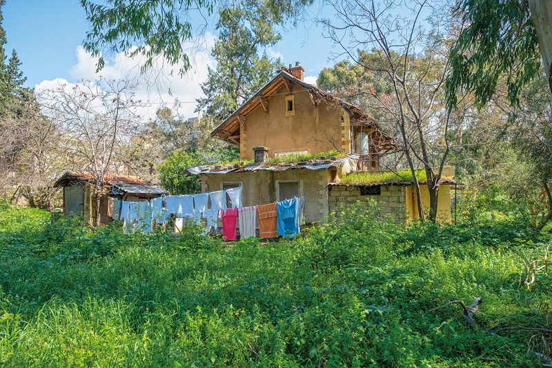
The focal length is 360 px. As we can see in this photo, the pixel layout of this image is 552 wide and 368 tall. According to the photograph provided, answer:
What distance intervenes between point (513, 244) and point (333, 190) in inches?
255

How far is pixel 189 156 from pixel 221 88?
10.7 meters

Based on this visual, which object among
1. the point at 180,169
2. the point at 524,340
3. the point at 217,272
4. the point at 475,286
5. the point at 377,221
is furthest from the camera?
the point at 180,169

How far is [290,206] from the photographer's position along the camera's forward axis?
38.1 feet

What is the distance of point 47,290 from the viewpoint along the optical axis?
498cm

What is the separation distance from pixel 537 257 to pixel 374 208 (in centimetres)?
328

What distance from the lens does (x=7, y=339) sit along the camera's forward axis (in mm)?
3355

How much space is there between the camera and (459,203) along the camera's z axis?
16.8 meters

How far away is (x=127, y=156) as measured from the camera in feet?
55.7

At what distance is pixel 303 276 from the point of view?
5.30 meters

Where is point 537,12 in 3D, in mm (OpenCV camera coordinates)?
(2296, -1510, 3123)

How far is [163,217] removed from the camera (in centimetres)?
1117

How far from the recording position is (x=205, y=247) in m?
8.16

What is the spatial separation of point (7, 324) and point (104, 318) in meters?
0.85

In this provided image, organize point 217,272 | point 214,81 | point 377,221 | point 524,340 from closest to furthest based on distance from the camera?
point 524,340 → point 217,272 → point 377,221 → point 214,81

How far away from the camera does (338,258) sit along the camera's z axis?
5.93m

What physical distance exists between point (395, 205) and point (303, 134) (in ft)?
16.8

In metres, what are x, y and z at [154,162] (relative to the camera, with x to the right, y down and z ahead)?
(-6.72, -1.16, 19.64)

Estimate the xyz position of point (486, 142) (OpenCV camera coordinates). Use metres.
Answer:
(7.28, -1.42, 12.30)

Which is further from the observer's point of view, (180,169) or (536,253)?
(180,169)

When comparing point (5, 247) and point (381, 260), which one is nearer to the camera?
point (381, 260)

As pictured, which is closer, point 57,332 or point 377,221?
point 57,332

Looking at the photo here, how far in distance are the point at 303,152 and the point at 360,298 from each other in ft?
37.6
